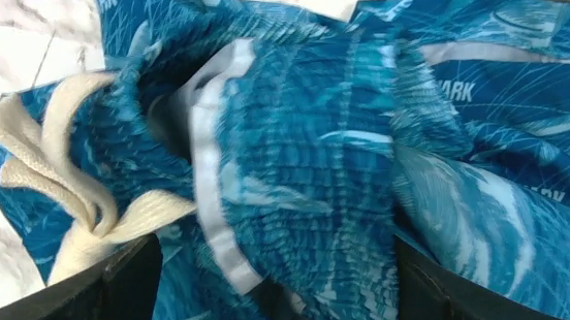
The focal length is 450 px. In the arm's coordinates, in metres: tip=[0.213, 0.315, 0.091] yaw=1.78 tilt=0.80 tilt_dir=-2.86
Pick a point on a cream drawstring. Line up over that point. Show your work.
Cream drawstring: pixel (38, 168)
Going straight down, the gripper lands at: (271, 244)
Error right in the picture ~ -0.070 m
Error up in the picture ~ 0.026 m
Picture right, in the arm's axes = (cos(yaw), sin(yaw)) = (cos(1.78), sin(1.78)) = (-0.208, 0.978)
Picture up, in the arm's axes = (-sin(yaw), cos(yaw)) = (-0.978, -0.208)
Move = error right * picture right + error up * picture up = -0.070 * (-0.208, 0.978) + 0.026 * (-0.978, -0.208) = (-0.011, -0.074) m
Target = tip + move = (0.213, 0.315) + (-0.011, -0.074) = (0.202, 0.241) m
Distance to move = sqrt((-0.011)**2 + (-0.074)**2) = 0.075 m
Lined up before moving (within 0.02 m)? 0.075 >= 0.02, so no
